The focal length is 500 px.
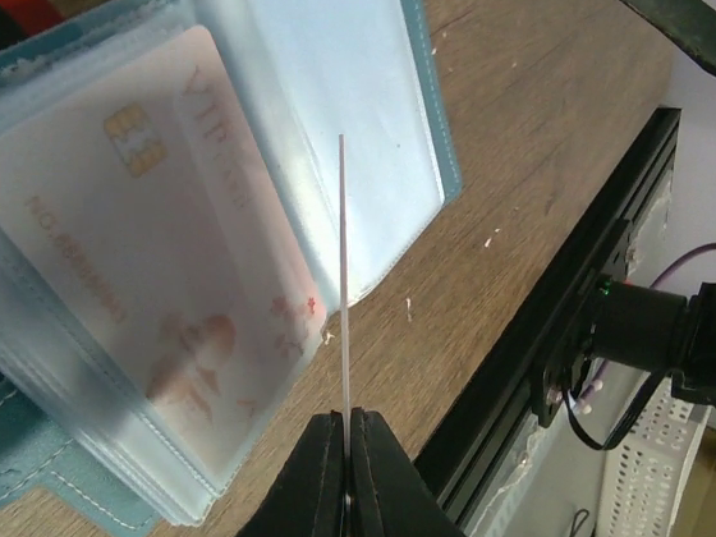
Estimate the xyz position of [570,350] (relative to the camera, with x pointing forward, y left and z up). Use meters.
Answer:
(0.374, -0.157, -0.061)

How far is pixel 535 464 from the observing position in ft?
1.289

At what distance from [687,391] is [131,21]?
0.390 metres

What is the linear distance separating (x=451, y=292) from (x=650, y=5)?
134 mm

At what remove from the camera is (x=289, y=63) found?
11.9 cm

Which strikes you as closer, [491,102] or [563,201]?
[491,102]

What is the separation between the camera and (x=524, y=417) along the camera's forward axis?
0.357 m

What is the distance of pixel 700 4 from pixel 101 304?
17.5 centimetres

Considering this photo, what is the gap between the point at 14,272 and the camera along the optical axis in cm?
7.3

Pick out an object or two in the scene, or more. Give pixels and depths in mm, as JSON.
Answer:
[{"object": "open teal folding card holder", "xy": [371, 88], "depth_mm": 144}, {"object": "thin white plastic credit card", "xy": [147, 229], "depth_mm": 92}]

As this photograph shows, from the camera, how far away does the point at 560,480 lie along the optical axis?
0.498 meters

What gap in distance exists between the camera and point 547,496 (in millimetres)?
468

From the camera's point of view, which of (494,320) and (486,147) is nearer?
(486,147)

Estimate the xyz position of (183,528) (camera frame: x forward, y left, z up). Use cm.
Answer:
(14.0, 4.9, -7.4)

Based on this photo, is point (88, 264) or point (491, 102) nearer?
point (88, 264)

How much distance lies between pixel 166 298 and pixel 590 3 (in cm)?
30.7

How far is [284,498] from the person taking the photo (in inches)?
2.46

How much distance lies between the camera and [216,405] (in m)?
0.113
